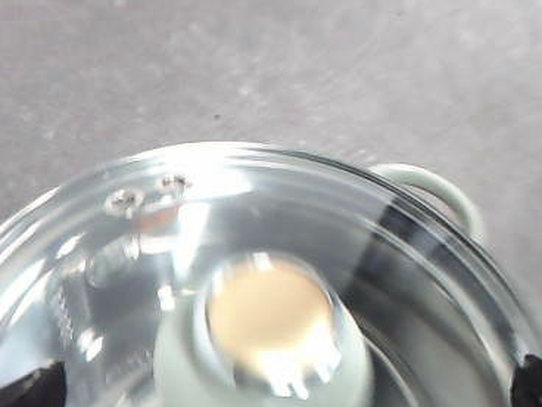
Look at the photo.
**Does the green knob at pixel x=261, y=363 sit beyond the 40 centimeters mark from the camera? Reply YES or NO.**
NO

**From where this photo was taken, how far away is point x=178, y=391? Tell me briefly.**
Somewhere near 21.7 centimeters.

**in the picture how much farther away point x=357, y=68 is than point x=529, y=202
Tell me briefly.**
Something like 8.7 centimeters.

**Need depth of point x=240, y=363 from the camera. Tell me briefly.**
19.7 centimeters.

